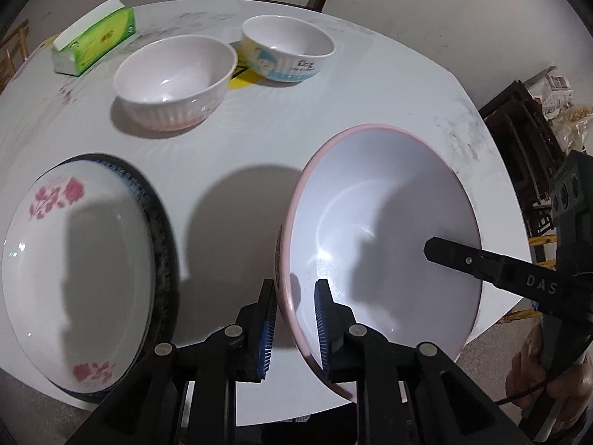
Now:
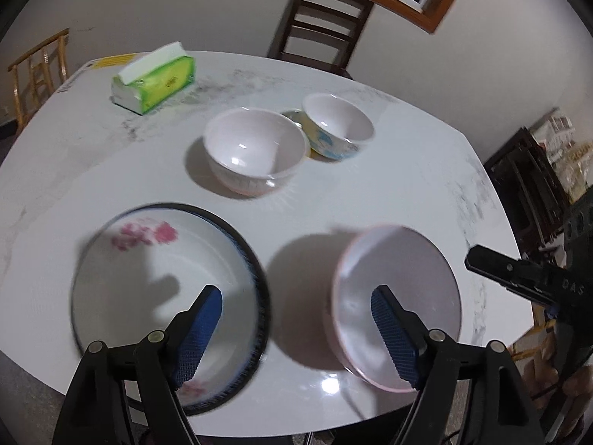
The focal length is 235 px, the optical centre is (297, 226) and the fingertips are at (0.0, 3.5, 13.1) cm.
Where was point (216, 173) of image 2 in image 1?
[131, 113]
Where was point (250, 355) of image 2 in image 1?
[146, 329]
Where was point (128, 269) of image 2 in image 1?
[47, 237]
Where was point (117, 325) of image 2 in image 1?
[41, 303]
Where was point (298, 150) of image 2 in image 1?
[226, 69]
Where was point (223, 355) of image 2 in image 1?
[122, 331]
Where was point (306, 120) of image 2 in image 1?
[245, 41]
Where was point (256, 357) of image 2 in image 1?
[163, 331]
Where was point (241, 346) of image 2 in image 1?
[137, 320]
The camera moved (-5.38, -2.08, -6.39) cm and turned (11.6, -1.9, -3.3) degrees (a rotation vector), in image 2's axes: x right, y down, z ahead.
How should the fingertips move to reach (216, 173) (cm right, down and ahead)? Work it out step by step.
In image 1: (131, 113)
Lens distortion: too large to triangulate
Depth ≈ 23.3 cm
Right of the camera ≈ -8.5 cm
Down from the camera ≈ -5.6 cm
Offset = (right, down, depth) - fingertips = (-8.5, -5.6, 23.3) - (0.0, 3.5, 13.1) = (-8.5, -9.1, 10.2) cm
Between the fingers? no
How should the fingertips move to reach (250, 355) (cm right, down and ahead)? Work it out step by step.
In image 1: (146, 329)
Lens distortion: too large to triangulate
Depth ≈ 16.8 cm
Right of the camera ≈ -3.8 cm
Down from the camera ≈ 10.5 cm
Offset = (right, down, depth) - fingertips = (-3.8, 10.5, 16.8) - (0.0, 3.5, 13.1) = (-3.8, 7.0, 3.7) cm
Between the fingers? no
